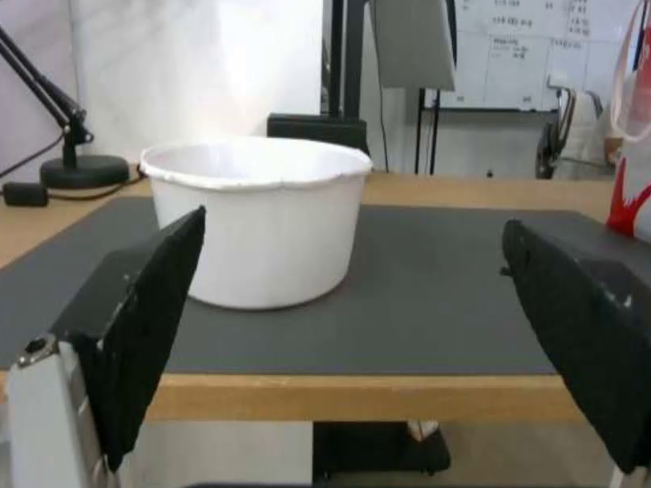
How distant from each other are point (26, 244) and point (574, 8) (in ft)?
11.407

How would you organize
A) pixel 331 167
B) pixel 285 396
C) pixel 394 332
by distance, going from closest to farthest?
pixel 285 396 → pixel 394 332 → pixel 331 167

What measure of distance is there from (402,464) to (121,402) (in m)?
1.300

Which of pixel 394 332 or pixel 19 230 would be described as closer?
pixel 394 332

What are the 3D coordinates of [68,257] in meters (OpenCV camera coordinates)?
(-0.281, 0.011, 0.422)

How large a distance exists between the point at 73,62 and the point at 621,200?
1.013m

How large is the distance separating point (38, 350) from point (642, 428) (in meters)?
0.121

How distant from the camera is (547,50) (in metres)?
2.906

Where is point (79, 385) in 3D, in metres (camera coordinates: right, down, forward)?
(-0.048, 0.021, 0.076)

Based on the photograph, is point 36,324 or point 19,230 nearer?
point 36,324

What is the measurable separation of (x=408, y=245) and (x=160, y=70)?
2.100 feet

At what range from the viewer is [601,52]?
9.622 feet

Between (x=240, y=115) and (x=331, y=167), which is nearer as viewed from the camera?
(x=331, y=167)

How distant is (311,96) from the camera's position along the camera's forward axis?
0.874 m

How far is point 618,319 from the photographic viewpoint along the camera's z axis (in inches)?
3.31

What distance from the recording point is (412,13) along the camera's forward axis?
183.9 cm

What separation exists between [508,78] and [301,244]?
3.105 metres

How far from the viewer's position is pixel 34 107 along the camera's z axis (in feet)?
2.652

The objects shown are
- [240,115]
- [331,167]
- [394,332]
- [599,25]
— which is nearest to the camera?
[394,332]

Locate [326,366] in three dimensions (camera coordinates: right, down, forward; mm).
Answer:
(1, 70, 299)

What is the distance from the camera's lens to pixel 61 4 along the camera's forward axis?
77.3cm

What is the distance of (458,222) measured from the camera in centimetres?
60.5

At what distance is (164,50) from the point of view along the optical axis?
831mm
